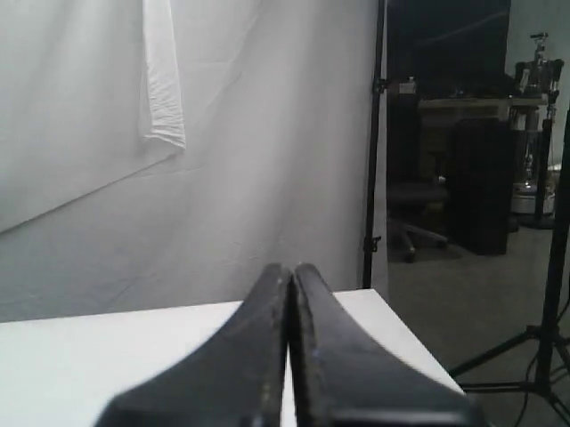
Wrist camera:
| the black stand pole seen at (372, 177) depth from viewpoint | 1.23 metres |
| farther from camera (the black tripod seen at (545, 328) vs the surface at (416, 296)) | the surface at (416, 296) |
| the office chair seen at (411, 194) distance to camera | 3.70 metres |
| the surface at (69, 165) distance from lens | 1.05 metres |
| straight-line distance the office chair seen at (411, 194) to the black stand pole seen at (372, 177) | 2.61 metres |
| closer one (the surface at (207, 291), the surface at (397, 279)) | the surface at (207, 291) |
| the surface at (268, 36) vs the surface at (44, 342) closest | the surface at (44, 342) |
